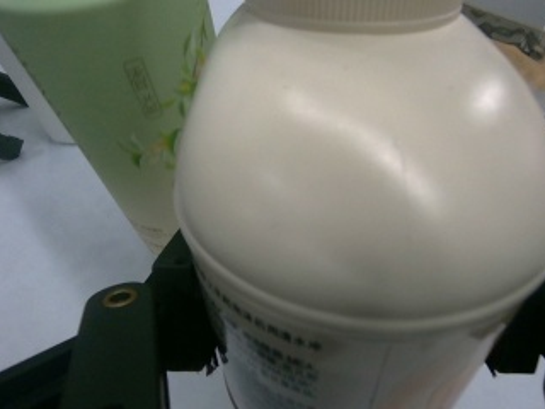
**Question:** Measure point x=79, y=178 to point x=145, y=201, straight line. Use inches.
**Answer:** 7.0

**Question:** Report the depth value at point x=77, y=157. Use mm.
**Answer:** 350

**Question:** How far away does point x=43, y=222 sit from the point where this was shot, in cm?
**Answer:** 30.7

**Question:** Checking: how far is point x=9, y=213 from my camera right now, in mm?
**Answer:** 317

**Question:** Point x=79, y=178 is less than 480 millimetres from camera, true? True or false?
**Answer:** True

